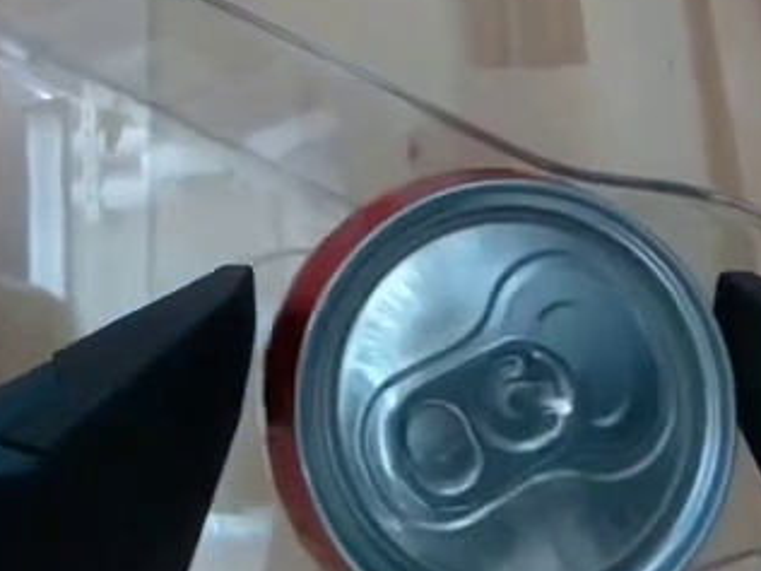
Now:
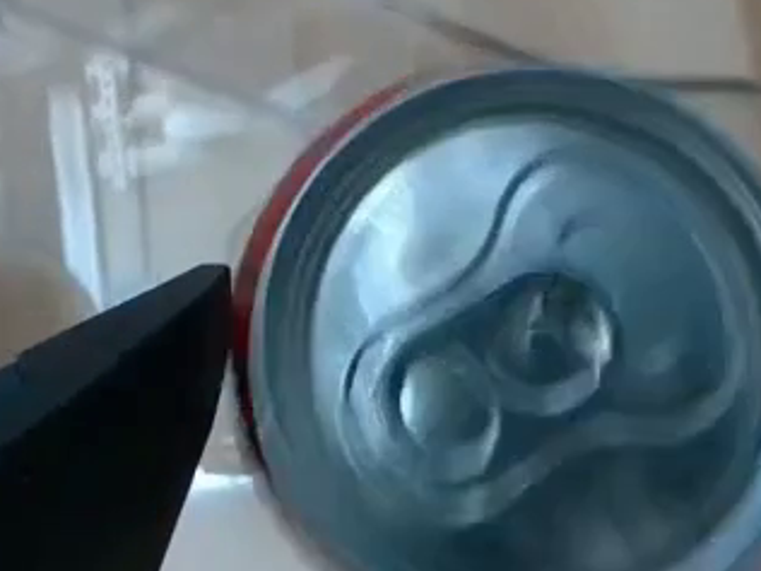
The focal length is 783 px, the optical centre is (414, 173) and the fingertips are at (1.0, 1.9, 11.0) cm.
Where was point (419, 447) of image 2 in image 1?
[418, 470]
